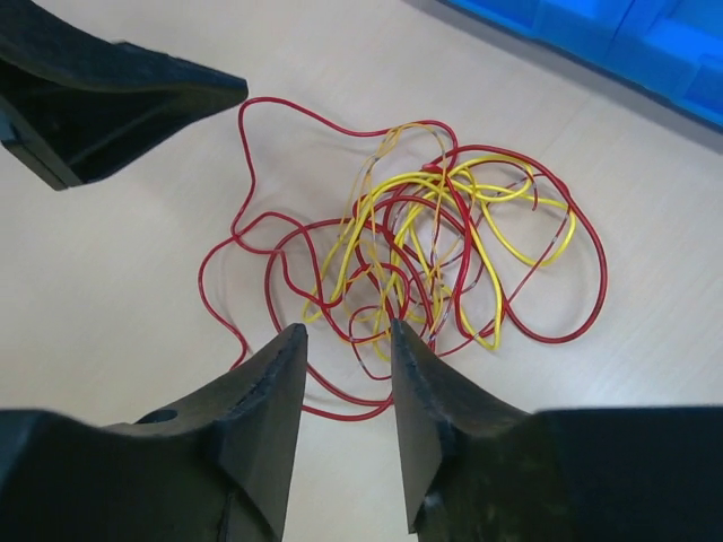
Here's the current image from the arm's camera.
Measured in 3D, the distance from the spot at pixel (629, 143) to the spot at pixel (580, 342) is 12 cm.
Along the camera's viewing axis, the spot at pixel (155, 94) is 16 cm out.
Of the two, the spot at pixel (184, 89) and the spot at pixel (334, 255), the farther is the spot at pixel (334, 255).
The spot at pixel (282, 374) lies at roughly 10 cm from the camera.
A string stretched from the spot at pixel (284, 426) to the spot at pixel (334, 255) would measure 19 cm.
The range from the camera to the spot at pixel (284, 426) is 10 cm.
